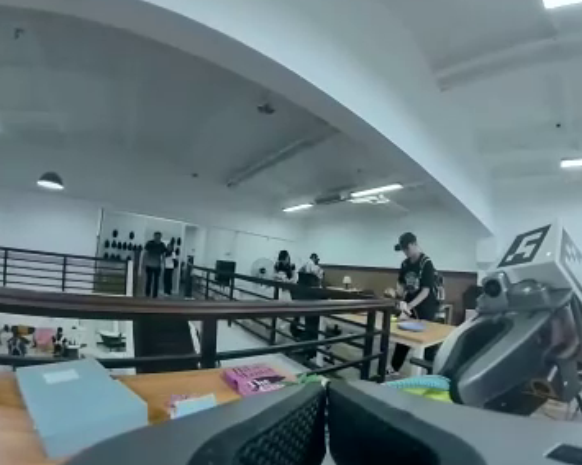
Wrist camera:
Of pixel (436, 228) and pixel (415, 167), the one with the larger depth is pixel (436, 228).
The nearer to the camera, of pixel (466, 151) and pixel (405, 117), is pixel (405, 117).
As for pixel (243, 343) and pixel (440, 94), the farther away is pixel (243, 343).
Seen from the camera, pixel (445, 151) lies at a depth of 7.5 feet.
